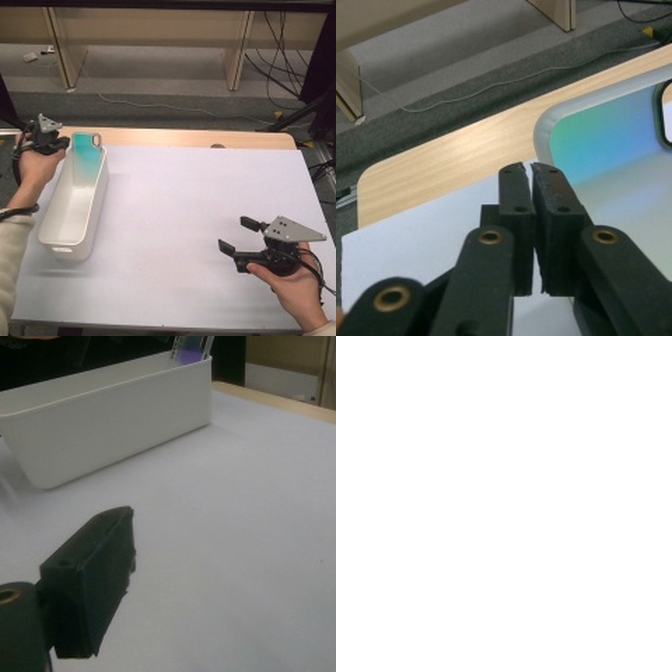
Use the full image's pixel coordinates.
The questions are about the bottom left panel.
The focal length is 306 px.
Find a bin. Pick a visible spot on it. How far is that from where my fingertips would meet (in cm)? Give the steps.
Where the fingertips would meet: at (239, 521), depth ≈ 11.2 cm
Bin: at (108, 413), depth ≈ 34.6 cm
Forward = object depth − fingertip depth = 34.6 − 11.2 = 23.4 cm
Right of the fingertips ≈ -13.0 cm
Down from the fingertips ≈ -10.9 cm
Straight-line distance = √(forward² + right² + down²) = √(23.4² + (-13.0)² + (-10.9)²) = 28.9 cm
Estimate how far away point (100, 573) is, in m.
0.071
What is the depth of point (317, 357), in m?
1.676
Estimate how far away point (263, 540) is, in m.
0.265
